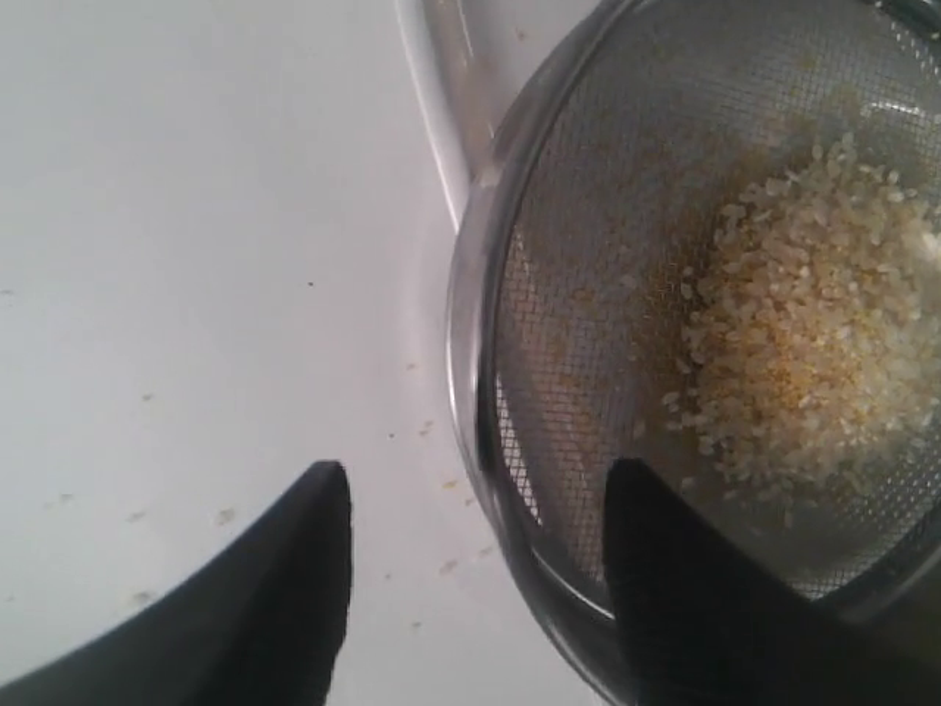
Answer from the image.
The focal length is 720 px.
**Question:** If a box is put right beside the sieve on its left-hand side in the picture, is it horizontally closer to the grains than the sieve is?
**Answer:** No

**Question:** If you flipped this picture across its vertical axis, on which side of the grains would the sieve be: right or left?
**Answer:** Right

